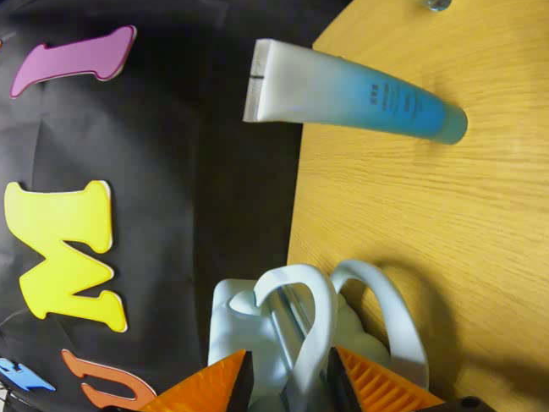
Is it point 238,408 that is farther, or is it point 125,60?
point 125,60

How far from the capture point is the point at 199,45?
0.377 m

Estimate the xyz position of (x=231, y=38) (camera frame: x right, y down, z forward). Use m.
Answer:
(-0.081, -0.339, 0.383)

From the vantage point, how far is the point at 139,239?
413 millimetres

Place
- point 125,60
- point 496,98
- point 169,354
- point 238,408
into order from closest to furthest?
1. point 238,408
2. point 496,98
3. point 125,60
4. point 169,354

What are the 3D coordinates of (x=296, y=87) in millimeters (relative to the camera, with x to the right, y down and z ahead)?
(8, -55, 99)

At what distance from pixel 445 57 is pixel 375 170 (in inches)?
4.89

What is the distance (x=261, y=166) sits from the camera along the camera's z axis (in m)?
0.427

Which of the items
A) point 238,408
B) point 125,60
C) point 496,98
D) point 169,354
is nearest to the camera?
point 238,408

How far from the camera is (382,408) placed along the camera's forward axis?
2.40 inches

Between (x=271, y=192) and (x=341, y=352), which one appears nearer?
(x=341, y=352)

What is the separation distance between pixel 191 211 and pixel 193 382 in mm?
355

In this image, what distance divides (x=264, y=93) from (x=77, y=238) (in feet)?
1.590

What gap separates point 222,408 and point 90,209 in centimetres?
45.6

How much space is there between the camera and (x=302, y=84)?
3.87 inches

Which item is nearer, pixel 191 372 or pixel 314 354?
pixel 314 354

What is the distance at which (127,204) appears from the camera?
15.87 inches

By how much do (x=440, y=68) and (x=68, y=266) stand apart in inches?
24.55

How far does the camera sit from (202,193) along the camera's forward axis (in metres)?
0.416

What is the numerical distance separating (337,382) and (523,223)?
0.117 metres

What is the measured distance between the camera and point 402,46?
174 millimetres

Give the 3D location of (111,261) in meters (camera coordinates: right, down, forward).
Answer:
(-0.299, 0.105, 0.414)

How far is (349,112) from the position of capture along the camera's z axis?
0.106 meters
